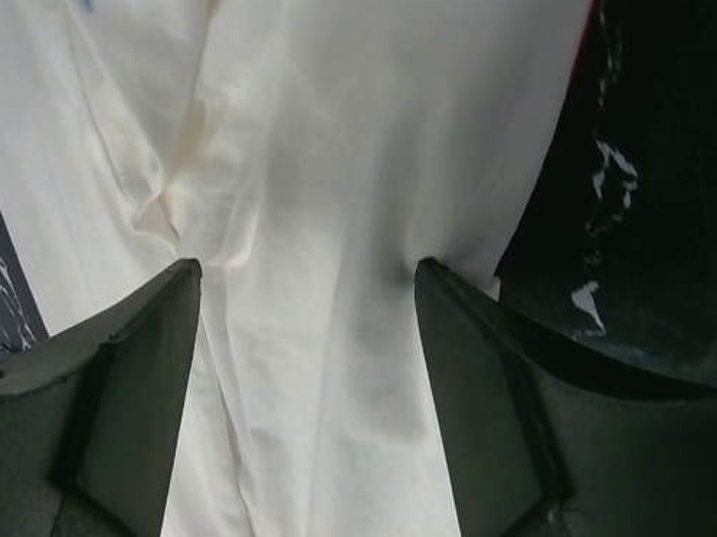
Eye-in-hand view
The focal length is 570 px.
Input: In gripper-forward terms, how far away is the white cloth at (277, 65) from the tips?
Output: Estimated 1.4 inches.
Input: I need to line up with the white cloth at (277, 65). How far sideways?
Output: Something like 0.3 inches left.
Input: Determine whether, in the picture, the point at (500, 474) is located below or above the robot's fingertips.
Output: In the picture, the point at (500, 474) is below the robot's fingertips.
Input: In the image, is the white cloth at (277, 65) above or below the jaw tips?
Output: The white cloth at (277, 65) appears above the jaw tips in the image.
